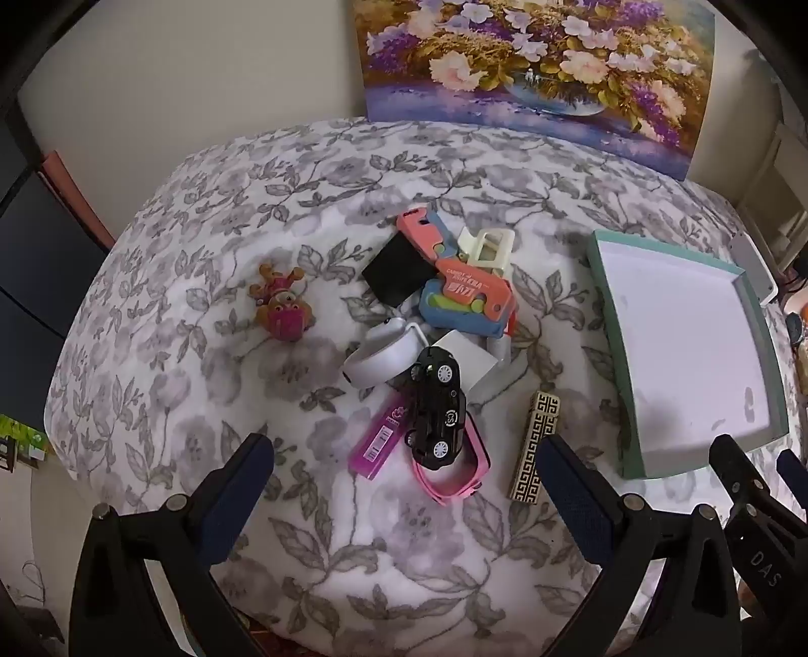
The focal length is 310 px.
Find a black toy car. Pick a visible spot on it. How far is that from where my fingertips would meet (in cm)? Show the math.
Where the fingertips would meet: at (401, 428), depth ≈ 13.1 cm
Black toy car: at (439, 418), depth ≈ 17.5 cm
Forward = object depth - fingertip depth = 17.5 - 13.1 = 4.4 cm
Right of the fingertips ≈ 2.1 cm
Down from the fingertips ≈ 0.6 cm
Total distance = sqrt(forward^2 + right^2 + down^2) = sqrt(4.4^2 + 2.1^2 + 0.6^2) = 4.9 cm
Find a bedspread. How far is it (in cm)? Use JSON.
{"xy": [166, 373], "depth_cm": 26.2}
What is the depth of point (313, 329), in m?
0.264
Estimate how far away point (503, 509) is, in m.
0.189
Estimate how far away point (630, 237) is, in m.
0.242
